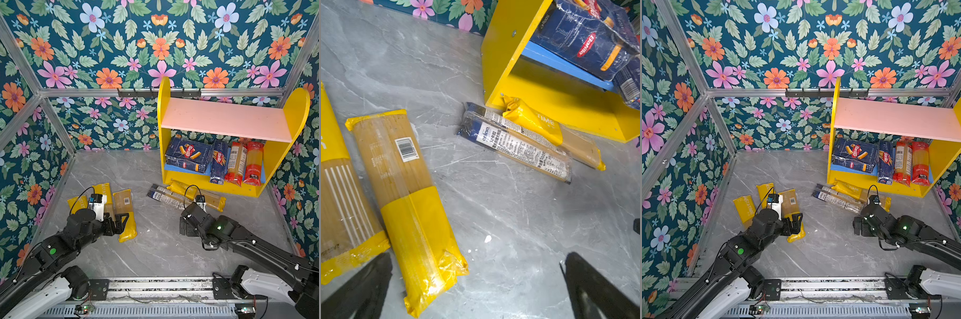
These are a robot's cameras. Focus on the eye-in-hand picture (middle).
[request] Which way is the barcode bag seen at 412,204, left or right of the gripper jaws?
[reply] left
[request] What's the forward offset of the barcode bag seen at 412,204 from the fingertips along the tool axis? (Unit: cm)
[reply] 13.0cm
